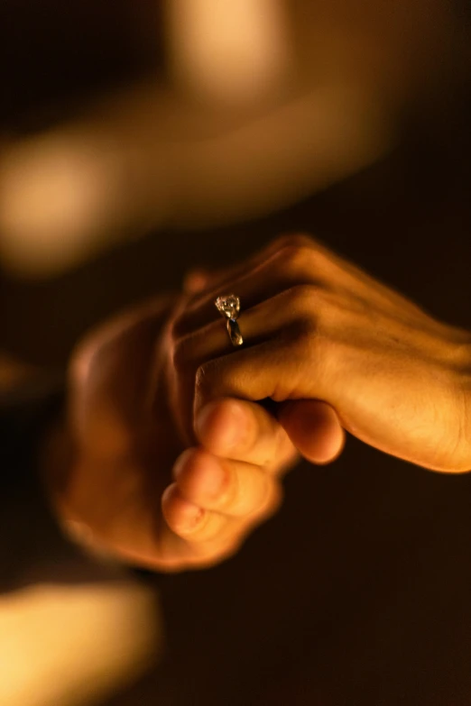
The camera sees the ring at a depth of 32.9 centimeters.
